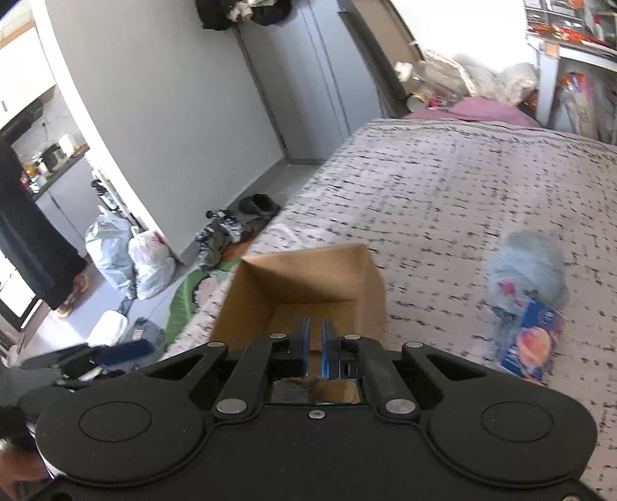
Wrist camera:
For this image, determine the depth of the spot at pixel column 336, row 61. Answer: Approx. 113.3cm
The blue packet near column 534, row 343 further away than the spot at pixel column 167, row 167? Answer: No
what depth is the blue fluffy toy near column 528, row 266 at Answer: Approx. 21.6cm
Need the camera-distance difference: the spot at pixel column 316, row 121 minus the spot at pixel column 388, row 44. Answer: Approx. 72.3cm
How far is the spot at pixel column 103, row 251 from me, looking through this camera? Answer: Approx. 115.8cm
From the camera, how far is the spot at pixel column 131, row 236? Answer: Approx. 123.7cm
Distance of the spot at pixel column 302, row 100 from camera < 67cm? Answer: No
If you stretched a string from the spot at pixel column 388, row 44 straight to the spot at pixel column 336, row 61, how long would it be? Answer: Approx. 46.2cm
